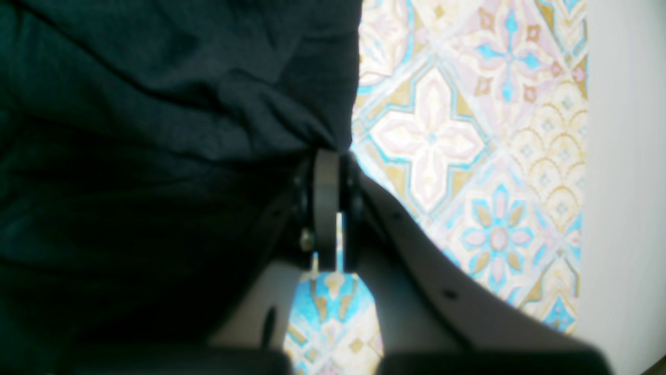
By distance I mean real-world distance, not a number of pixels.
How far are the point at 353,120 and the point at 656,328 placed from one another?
36.2cm

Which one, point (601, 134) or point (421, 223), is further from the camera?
point (601, 134)

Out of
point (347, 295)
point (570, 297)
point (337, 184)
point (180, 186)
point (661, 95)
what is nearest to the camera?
point (337, 184)

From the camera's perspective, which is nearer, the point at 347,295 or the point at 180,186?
the point at 180,186

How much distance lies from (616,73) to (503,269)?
0.202 meters

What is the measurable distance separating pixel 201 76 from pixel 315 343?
15.4 centimetres

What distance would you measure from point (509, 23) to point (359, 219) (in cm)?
21.0

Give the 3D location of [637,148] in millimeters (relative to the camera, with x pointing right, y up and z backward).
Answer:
(275, 35, -253)

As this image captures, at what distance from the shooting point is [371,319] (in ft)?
0.580

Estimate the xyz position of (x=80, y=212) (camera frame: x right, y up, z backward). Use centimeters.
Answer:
(-10.9, -1.1, -12.2)

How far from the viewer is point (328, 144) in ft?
0.479

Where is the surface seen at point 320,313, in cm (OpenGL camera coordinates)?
(-0.7, -7.4, -16.7)

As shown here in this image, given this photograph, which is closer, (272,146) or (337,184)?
(337,184)

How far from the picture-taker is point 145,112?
124 millimetres

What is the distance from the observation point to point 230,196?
0.141 meters

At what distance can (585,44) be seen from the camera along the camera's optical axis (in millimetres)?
229

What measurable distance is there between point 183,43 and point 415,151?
140 mm

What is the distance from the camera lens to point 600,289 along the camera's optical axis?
0.239 metres

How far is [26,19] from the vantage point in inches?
4.42

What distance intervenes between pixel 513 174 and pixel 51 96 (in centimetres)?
26.6

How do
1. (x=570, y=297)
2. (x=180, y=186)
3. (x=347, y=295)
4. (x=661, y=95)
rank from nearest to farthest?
(x=180, y=186), (x=347, y=295), (x=570, y=297), (x=661, y=95)

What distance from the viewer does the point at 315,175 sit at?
0.107 m

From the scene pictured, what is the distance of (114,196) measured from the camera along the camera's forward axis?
0.413 feet
